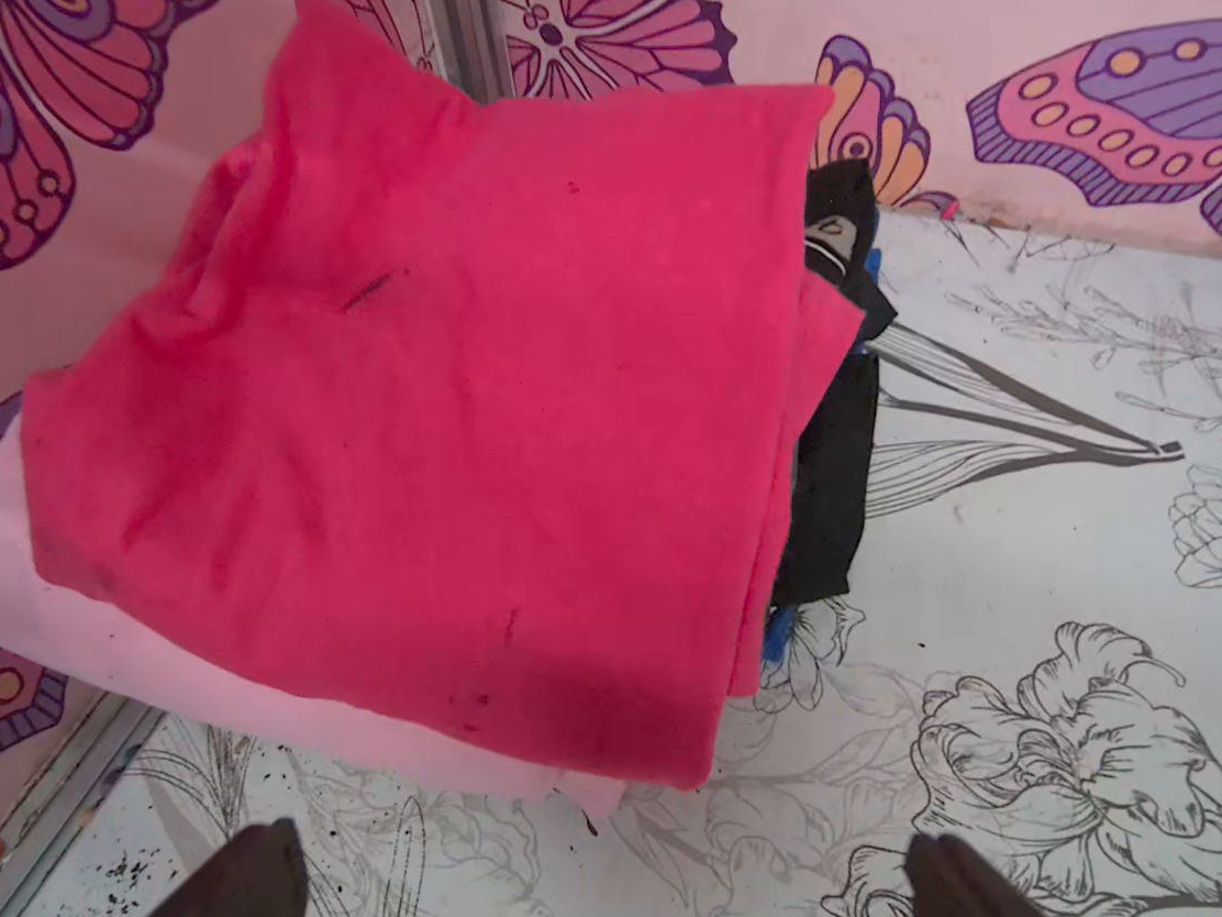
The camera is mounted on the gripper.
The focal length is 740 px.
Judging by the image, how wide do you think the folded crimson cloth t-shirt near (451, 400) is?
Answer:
Somewhere near 19.6 centimeters.
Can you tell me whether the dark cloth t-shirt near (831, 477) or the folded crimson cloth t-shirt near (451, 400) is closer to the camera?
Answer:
The folded crimson cloth t-shirt sits closer.
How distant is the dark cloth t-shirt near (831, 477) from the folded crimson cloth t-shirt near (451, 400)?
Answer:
Around 14.3 centimeters, point to point.
